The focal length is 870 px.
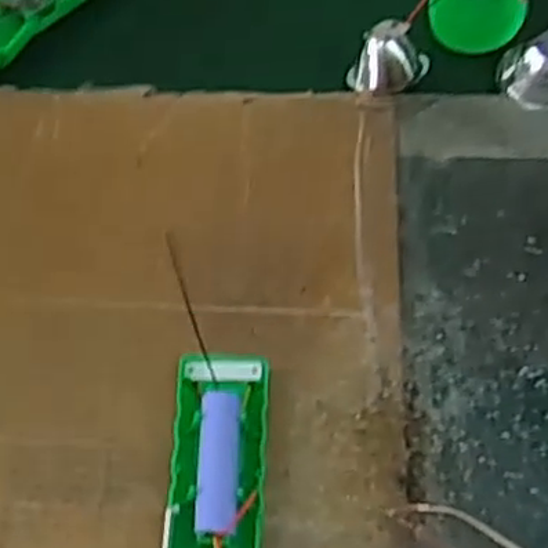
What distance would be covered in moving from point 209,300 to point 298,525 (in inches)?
4.76

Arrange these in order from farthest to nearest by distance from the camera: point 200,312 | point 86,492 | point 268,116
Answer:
point 268,116
point 200,312
point 86,492

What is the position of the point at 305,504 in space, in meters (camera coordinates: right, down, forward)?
(0.015, 0.105, 0.396)

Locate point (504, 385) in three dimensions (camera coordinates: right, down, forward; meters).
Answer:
(0.108, 0.054, 0.430)

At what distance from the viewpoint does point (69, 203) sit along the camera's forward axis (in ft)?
1.515

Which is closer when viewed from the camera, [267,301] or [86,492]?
[86,492]

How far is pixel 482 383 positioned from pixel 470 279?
54 millimetres

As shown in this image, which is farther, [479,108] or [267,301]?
[479,108]

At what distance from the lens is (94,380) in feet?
1.391

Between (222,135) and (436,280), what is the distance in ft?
0.444

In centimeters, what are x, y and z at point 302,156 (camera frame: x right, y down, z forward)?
(1.4, -6.0, 47.2)

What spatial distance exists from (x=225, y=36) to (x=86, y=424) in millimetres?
524

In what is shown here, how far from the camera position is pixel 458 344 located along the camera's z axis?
1.438 ft

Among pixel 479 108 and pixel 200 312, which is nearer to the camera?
pixel 200 312

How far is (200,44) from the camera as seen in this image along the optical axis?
85.3 centimetres

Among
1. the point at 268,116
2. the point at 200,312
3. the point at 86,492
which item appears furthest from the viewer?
the point at 268,116

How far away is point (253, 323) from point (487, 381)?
0.114 meters

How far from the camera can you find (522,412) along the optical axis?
0.425 metres

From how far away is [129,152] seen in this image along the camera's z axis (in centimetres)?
47.5

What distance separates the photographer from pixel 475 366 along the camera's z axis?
1.423ft

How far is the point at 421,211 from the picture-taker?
469 mm

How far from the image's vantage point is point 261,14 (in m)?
0.835

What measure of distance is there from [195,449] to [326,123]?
194 millimetres
